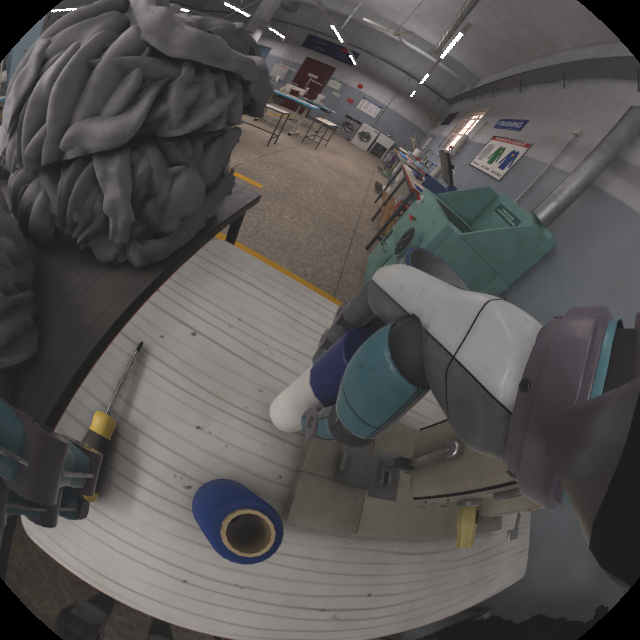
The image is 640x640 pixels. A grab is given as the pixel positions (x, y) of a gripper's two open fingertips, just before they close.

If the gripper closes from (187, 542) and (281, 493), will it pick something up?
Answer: Yes

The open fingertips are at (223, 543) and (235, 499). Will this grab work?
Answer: No

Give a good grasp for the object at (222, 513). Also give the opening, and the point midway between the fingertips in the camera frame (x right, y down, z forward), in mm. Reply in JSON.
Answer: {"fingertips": [[198, 546], [273, 494]], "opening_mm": 74, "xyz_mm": [-60, 147, 131]}

